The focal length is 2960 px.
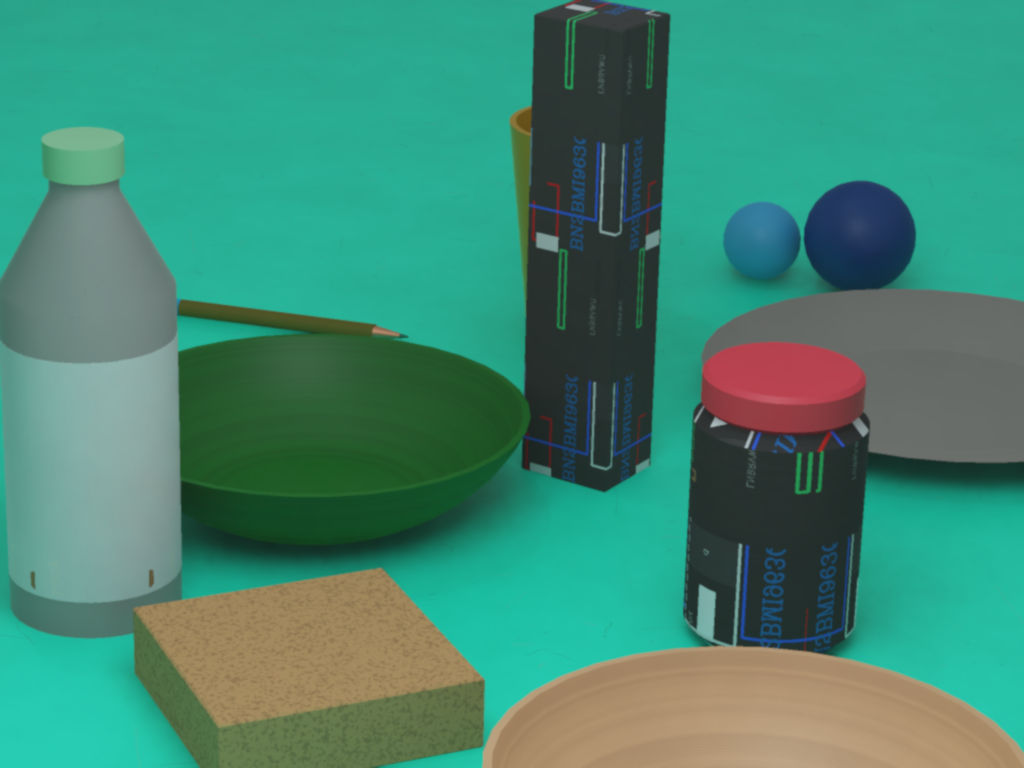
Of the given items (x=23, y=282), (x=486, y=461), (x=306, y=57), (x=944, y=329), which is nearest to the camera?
(x=23, y=282)

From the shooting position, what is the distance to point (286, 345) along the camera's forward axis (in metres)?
1.308

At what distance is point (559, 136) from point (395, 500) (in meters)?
0.173

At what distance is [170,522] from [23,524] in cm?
5.5

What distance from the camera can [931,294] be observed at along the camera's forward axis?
1.457 m

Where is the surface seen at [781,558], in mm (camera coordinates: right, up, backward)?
(100, -65, -1096)

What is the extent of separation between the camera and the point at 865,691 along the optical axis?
1.016 m

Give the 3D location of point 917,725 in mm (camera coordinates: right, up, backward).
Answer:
(137, -116, -1003)

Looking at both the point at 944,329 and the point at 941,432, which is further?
the point at 944,329

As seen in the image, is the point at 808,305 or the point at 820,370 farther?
the point at 808,305

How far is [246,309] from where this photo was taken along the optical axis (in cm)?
144.0

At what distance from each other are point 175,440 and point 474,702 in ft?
0.547

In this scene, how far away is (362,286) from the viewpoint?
149.9 centimetres

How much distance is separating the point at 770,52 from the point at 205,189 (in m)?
0.468

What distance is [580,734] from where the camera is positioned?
1.002 m

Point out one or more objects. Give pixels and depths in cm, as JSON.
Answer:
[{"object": "bowl", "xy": [337, 435], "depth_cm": 129.3}, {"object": "jar", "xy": [776, 498], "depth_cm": 108.7}]

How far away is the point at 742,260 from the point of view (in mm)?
1508

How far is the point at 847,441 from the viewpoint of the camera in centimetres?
108.9
